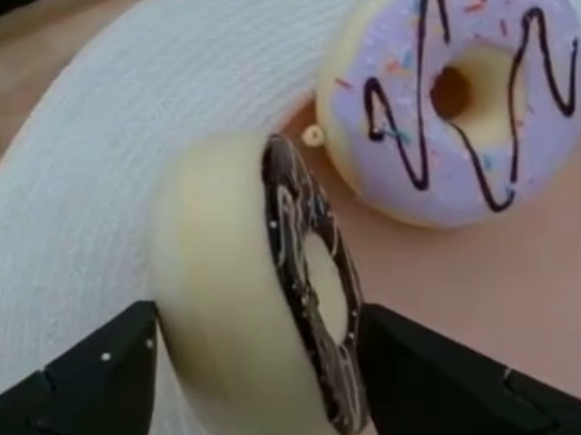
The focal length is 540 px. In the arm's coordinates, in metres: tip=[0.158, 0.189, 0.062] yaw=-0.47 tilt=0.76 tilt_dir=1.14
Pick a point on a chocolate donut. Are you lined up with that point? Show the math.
Chocolate donut: pixel (290, 317)
Spot straight below the gripper: (260, 332)
Error right in the picture ~ 0.004 m
Error up in the picture ~ -0.001 m
Picture right, in the arm's axes = (cos(yaw), sin(yaw)) = (cos(-0.47), sin(-0.47)) = (0.892, -0.453)
Picture up, in the arm's axes = (-sin(yaw), cos(yaw)) = (0.453, 0.892)
Move = error right * picture right + error up * picture up = 0.004 * (0.892, -0.453) + (-0.001) * (0.453, 0.892) = (0.003, -0.003) m
New position = tip + move = (0.158, 0.189) + (0.003, -0.003) = (0.161, 0.186) m
Distance to move = sqrt(0.003**2 + (-0.003)**2) = 0.004 m
Lined up (within 0.02 m)? 0.004 < 0.02, so yes
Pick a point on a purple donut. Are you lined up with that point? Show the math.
Purple donut: pixel (457, 84)
Spot straight below the gripper: (260, 332)
Error right in the picture ~ 0.063 m
Error up in the picture ~ 0.083 m
Picture right, in the arm's axes = (cos(yaw), sin(yaw)) = (cos(-0.47), sin(-0.47)) = (0.892, -0.453)
Picture up, in the arm's axes = (-sin(yaw), cos(yaw)) = (0.453, 0.892)
Move = error right * picture right + error up * picture up = 0.063 * (0.892, -0.453) + 0.083 * (0.453, 0.892) = (0.094, 0.045) m
New position = tip + move = (0.158, 0.189) + (0.094, 0.045) = (0.252, 0.234) m
Distance to move = sqrt(0.094**2 + 0.045**2) = 0.104 m
Lined up (within 0.02 m)? 0.104 >= 0.02, so no
